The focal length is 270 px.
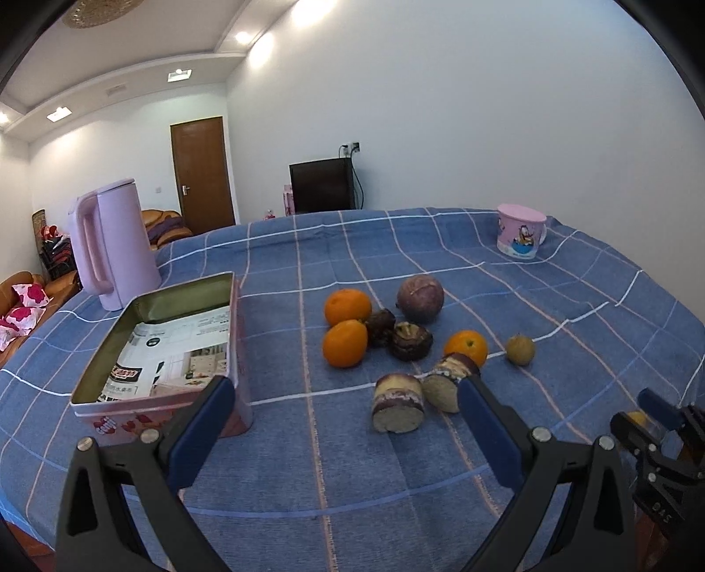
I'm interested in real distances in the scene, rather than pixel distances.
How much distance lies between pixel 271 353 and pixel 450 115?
1.349 metres

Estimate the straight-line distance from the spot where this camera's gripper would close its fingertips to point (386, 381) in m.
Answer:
0.045

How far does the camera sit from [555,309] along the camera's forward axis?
25.2cm

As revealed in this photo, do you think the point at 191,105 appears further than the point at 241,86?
Yes

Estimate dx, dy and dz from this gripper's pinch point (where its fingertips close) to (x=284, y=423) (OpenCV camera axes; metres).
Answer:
(-0.041, 0.049, 0.036)

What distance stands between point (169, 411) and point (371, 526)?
0.135m

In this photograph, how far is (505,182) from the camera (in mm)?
949

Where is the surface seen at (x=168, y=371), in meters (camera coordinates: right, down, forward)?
(-0.169, 0.067, 0.213)

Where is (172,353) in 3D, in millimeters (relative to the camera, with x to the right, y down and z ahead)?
(-180, 54, 238)

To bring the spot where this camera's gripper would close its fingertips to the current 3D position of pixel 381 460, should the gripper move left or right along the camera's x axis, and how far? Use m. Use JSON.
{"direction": "right", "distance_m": 0.022}

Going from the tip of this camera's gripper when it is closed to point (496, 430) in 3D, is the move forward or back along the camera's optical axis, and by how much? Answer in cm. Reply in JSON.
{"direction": "back", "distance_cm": 6.1}

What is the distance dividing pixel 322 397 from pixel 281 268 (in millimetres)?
280

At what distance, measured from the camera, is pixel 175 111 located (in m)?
2.713

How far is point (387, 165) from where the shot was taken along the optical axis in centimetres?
146.0

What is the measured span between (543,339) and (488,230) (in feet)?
1.126

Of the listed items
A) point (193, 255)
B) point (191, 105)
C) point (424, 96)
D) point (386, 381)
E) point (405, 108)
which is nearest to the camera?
point (386, 381)

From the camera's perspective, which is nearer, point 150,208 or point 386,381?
point 386,381

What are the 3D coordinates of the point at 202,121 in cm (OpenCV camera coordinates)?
(-219.7, -278.5, 306.2)

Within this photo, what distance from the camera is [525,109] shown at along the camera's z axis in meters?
0.709

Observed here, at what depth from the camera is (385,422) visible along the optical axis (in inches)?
5.91

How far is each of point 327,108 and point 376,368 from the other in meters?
2.068

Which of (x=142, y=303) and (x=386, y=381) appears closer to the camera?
(x=386, y=381)

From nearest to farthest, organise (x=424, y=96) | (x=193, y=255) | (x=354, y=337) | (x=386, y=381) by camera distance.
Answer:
(x=386, y=381)
(x=354, y=337)
(x=193, y=255)
(x=424, y=96)

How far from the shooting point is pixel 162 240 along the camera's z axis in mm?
2625

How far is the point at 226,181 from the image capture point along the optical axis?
12.200 ft

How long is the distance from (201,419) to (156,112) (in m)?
4.664

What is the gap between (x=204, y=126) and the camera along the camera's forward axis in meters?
3.113
